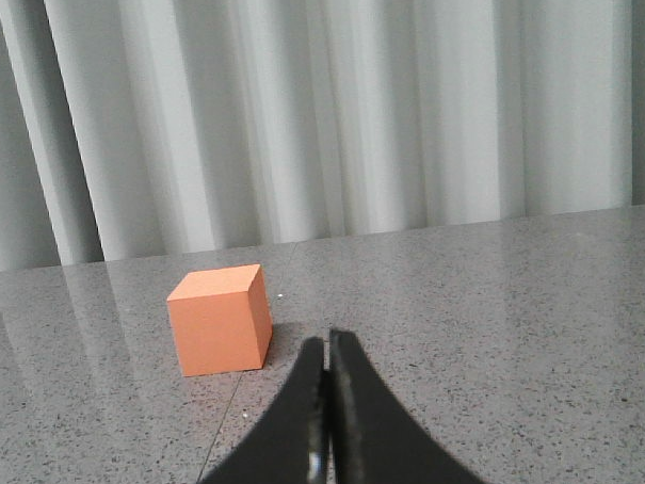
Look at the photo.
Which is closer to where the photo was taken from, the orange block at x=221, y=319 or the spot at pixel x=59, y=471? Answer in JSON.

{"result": "spot at pixel x=59, y=471"}

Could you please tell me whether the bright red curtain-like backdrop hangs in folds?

It does hang in folds, but it is pale grey or white rather than bright red.

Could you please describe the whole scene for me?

An orange block sits on a grey speckled surface, left of centre. Pale, pleated material like a curtain hangs behind it. The dark tips of a gripper reach in from the bottom of the view.

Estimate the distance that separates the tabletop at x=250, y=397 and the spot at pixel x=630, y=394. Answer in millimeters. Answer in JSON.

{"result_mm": 231}

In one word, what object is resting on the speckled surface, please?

Block

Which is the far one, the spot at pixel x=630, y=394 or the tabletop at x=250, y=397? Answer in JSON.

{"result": "tabletop at x=250, y=397"}

